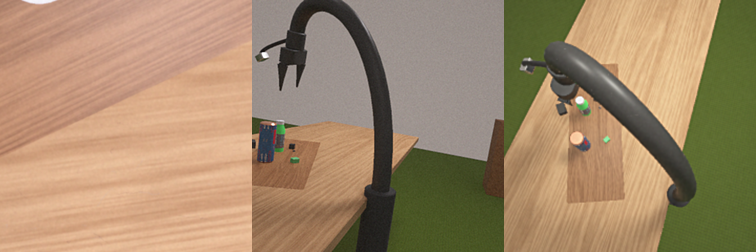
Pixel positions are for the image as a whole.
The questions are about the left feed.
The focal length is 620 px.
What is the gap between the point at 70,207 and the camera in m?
0.448

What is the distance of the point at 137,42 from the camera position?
0.389 m

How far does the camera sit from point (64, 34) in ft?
1.222

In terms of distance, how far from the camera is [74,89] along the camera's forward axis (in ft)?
1.298

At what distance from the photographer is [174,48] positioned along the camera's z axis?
39.9 centimetres

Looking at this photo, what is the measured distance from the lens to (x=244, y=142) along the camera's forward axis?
1.501 ft

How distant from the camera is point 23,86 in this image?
0.385 meters

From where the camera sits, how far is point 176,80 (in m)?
0.413

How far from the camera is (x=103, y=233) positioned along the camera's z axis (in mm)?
470
